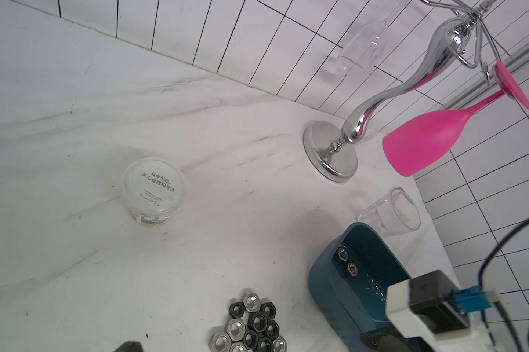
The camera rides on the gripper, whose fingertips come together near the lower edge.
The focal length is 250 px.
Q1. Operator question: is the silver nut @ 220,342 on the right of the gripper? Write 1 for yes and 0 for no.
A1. 0

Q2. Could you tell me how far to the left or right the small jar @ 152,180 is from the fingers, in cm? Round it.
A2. left by 12 centimetres

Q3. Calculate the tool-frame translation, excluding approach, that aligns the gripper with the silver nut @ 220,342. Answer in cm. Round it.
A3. left by 4 centimetres, down by 18 centimetres

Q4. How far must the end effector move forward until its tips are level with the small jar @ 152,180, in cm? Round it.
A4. 20 centimetres

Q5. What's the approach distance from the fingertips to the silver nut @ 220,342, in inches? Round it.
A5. 5 inches

